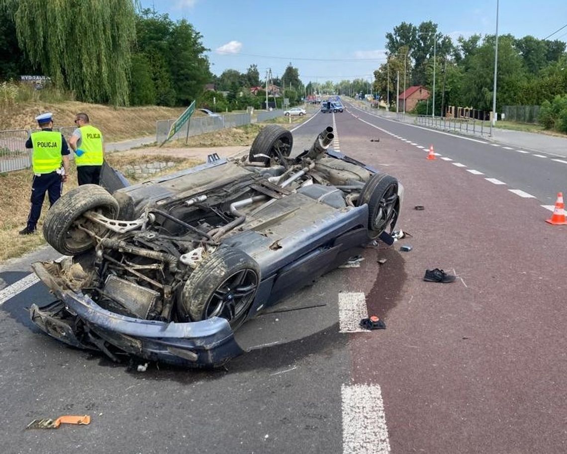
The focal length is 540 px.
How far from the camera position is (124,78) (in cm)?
2839

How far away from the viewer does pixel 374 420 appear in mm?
3152

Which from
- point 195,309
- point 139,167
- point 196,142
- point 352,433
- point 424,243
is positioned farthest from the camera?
point 196,142

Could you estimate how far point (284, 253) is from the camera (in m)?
4.33

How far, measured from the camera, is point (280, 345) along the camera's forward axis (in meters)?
4.13

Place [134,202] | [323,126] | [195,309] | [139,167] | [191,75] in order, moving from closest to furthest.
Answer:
[195,309], [134,202], [139,167], [323,126], [191,75]

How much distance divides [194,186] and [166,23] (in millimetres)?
49467

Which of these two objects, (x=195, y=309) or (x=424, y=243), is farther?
(x=424, y=243)

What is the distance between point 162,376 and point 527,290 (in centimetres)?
348

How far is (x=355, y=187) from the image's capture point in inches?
243

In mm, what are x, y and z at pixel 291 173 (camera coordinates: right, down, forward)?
(96, -625, 6395)

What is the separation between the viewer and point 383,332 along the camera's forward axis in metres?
4.33

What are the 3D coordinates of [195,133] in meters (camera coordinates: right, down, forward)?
(-4.45, -4.74, 27.61)

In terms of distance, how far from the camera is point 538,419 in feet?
10.2

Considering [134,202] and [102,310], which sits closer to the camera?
[102,310]

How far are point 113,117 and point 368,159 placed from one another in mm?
16396

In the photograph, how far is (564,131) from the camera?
30.4 meters

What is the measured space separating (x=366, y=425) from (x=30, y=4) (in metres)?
27.8

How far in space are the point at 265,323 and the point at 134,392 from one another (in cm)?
133

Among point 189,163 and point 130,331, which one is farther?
point 189,163

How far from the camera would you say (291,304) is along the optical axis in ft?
16.3

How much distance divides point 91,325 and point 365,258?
135 inches

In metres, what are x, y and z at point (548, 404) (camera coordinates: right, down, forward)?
(1.59, 1.06, 3.26)
